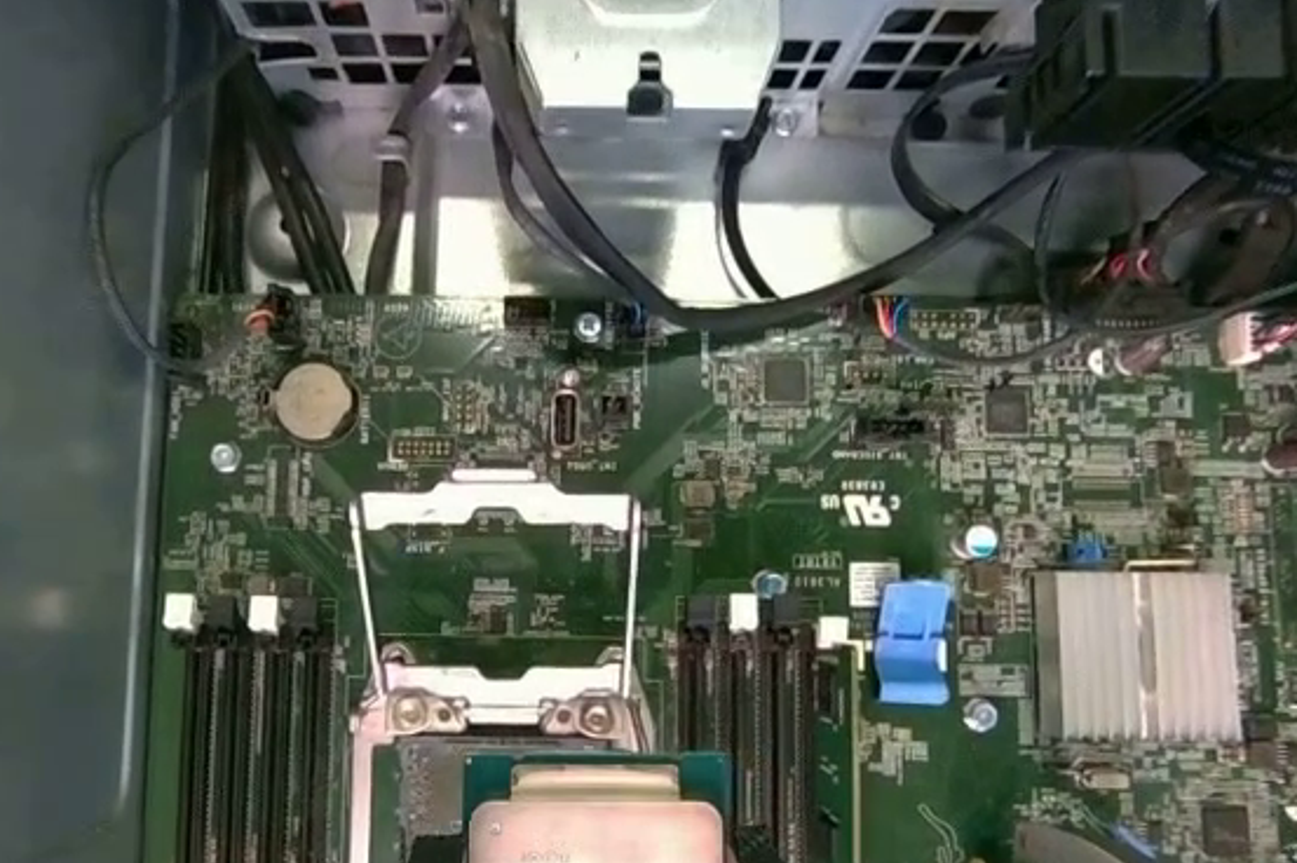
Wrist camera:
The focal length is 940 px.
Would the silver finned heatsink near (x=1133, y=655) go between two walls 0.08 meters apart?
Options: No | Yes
Yes
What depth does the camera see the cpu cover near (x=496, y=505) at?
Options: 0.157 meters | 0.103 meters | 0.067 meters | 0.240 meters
0.240 meters
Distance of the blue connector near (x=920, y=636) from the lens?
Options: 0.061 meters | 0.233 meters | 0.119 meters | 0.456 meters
0.233 meters
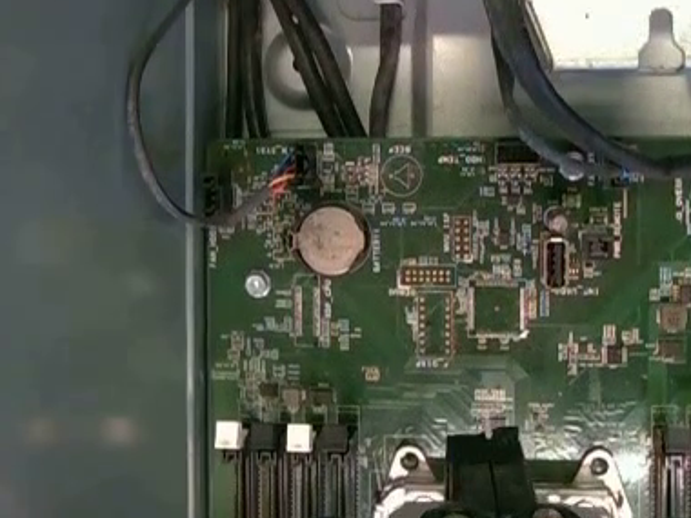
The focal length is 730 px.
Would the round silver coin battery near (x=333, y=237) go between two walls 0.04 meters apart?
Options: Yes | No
Yes
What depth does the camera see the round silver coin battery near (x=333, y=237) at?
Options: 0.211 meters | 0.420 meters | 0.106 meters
0.211 meters
